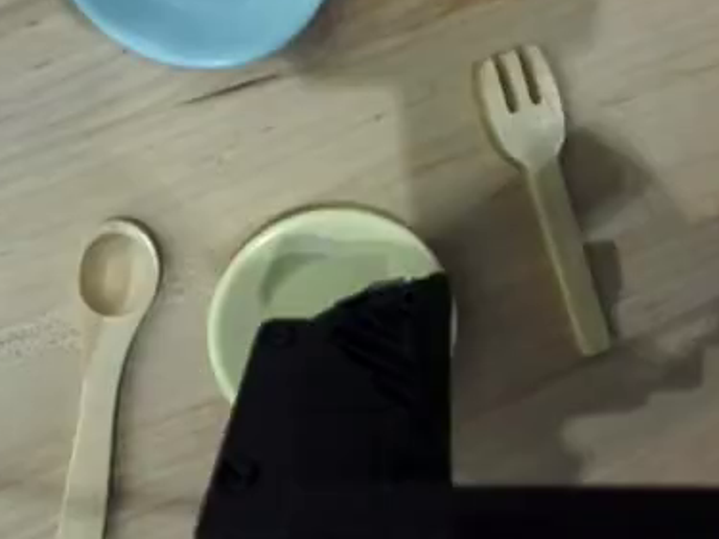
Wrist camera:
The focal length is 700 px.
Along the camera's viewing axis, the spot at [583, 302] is 0.25 m out.
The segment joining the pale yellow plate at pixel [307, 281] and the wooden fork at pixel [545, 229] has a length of 0.08 m.
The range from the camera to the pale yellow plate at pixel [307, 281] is 0.23 m.
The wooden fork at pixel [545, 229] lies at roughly 0.24 m from the camera.
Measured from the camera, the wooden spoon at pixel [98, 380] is 0.23 m away.
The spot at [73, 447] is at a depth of 0.24 m.
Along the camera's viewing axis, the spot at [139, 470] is 0.24 m out.
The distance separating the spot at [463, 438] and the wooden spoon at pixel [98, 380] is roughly 0.12 m.
